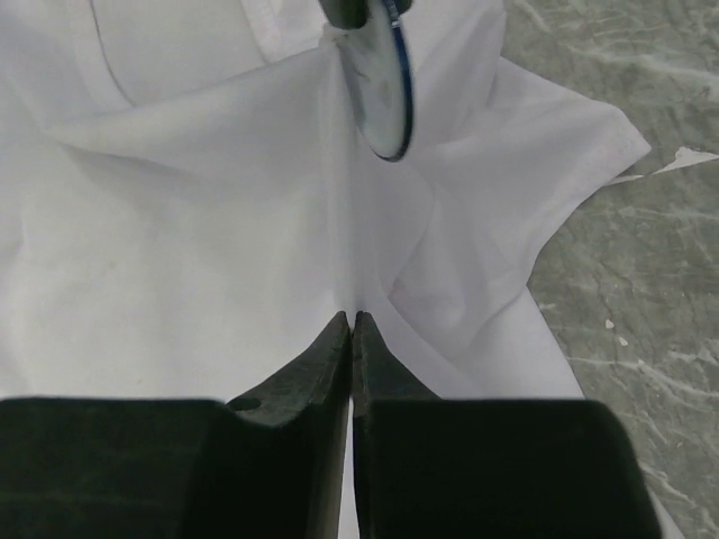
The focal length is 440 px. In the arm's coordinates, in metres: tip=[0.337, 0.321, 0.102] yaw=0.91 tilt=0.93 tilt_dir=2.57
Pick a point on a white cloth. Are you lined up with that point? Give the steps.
White cloth: at (198, 204)
Spot straight below the gripper: (379, 310)
Gap right in the picture ≈ -0.100 m
Gap up in the picture ≈ 0.057 m
Picture right, in the arm's axes = (cos(yaw), sin(yaw)) = (cos(0.91), sin(0.91)) = (0.614, 0.790)
Picture up, in the arm's axes = (-sin(yaw), cos(yaw)) = (-0.790, 0.614)
Move = gap right · picture right + gap up · picture up = -0.100 · (0.614, 0.790) + 0.057 · (-0.790, 0.614) = (-0.106, -0.044) m
Goal = tip + move = (0.337, 0.321) + (-0.106, -0.044) = (0.231, 0.277) m
Length of the move = √((-0.106)² + (-0.044)²) = 0.115 m
Lined up (within 0.02 m)? 0.115 ≥ 0.02, so no
